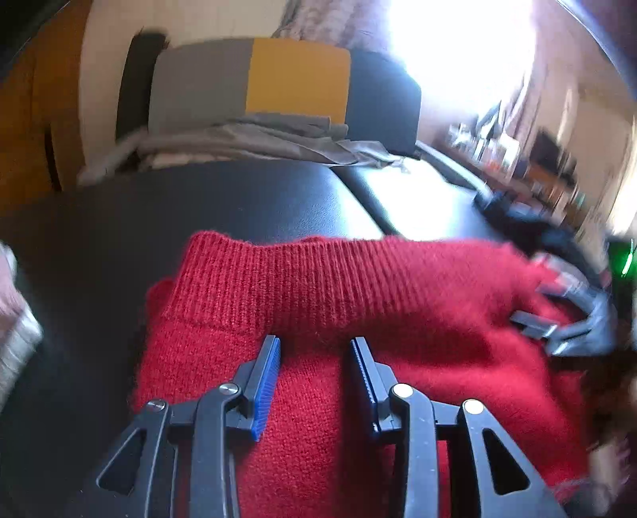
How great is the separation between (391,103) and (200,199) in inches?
38.41

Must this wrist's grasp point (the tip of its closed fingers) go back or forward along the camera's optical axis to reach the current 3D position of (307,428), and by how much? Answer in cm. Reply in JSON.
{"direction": "back", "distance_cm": 4.2}

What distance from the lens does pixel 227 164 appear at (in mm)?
357

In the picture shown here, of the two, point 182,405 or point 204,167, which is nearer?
point 182,405

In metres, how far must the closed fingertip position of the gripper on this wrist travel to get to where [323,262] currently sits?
0.045

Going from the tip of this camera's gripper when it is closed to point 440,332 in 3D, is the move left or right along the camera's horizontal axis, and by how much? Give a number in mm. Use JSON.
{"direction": "right", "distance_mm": 73}

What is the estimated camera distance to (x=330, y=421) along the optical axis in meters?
0.092

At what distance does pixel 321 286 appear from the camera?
0.132m

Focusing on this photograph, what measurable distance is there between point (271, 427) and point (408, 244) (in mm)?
138

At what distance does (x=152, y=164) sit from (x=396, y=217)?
626mm

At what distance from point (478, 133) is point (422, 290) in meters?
1.775

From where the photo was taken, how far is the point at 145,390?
0.084 meters

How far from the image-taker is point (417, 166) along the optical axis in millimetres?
828

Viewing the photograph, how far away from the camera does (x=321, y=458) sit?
79 millimetres

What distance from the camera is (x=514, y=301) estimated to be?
0.155m

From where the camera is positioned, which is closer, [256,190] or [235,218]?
[235,218]

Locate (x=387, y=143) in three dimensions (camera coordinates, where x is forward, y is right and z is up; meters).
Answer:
(0.910, 0.318, 0.571)

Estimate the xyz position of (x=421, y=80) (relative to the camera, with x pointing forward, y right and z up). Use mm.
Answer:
(927, 592, 1077)

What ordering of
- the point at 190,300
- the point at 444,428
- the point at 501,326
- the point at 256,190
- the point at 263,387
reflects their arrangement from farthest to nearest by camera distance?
the point at 256,190 → the point at 501,326 → the point at 190,300 → the point at 263,387 → the point at 444,428

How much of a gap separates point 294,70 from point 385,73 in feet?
1.305

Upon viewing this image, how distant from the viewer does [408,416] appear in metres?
0.062

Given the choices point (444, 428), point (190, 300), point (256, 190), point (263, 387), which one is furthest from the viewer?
point (256, 190)

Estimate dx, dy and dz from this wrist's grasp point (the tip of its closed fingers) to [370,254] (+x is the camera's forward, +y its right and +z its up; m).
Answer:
(0.017, 0.035, 0.048)

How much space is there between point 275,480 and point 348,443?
0.111 feet

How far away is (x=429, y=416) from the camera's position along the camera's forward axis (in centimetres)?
6.1

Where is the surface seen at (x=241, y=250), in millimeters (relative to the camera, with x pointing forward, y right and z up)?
(144, -44, 16)

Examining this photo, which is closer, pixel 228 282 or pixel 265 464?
pixel 265 464
